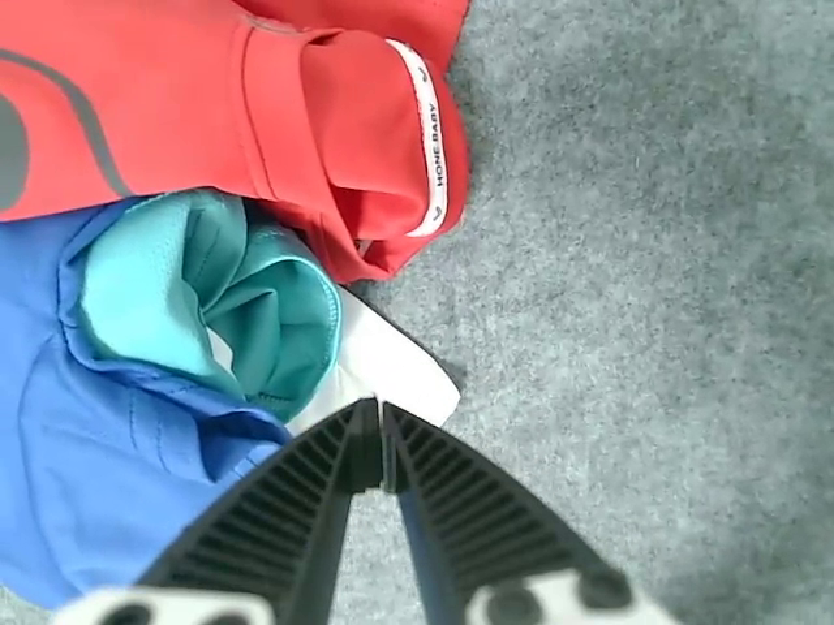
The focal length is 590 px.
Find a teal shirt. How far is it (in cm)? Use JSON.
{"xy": [151, 292], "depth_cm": 15.4}
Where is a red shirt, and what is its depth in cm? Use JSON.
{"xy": [319, 117], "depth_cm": 16.6}
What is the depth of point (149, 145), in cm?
14.9
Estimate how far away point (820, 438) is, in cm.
23.7
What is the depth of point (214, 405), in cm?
16.5
